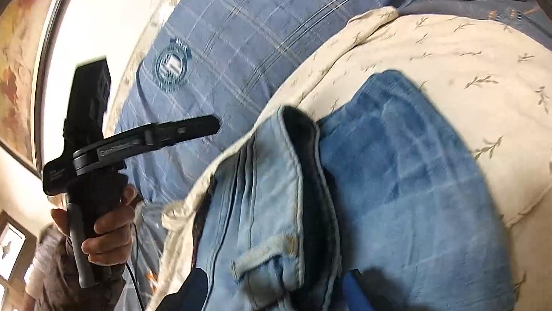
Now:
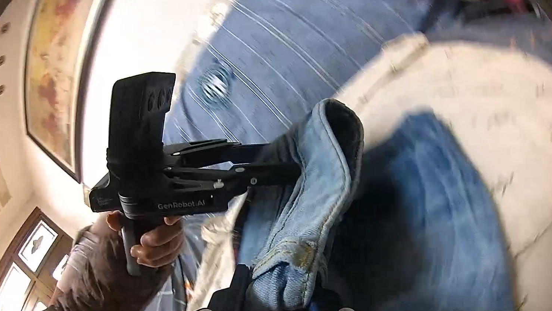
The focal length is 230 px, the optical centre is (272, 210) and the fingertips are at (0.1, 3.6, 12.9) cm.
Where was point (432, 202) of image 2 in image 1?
[406, 167]
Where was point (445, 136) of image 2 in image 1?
[419, 97]
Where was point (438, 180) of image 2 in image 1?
[411, 143]
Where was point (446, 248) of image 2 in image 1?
[425, 220]
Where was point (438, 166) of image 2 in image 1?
[411, 128]
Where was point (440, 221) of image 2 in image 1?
[416, 188]
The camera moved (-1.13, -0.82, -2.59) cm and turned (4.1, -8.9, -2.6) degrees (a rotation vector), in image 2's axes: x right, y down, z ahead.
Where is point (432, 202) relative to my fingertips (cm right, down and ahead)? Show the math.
Same point in image 1: (406, 167)
Lens distortion: too large to triangulate
Depth: about 13.2 cm
Right of the camera: about 11.2 cm
Down from the camera: about -0.6 cm
From the fingertips = (right, down, depth) - fingertips = (11.2, -0.6, 13.2) - (0.1, 3.6, 12.9) = (11.1, -4.2, 0.3) cm
If I closed now, would that point be between the fingertips? no
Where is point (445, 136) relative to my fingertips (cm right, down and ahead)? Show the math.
Same point in image 1: (419, 97)
Lens distortion: too large to triangulate
Depth: about 13.7 cm
Right of the camera: about 13.7 cm
Down from the camera: about -5.9 cm
From the fingertips = (right, down, depth) - fingertips = (13.7, -5.9, 13.7) - (0.1, 3.6, 12.9) = (13.6, -9.5, 0.8) cm
If I closed now, would that point be between the fingertips? no
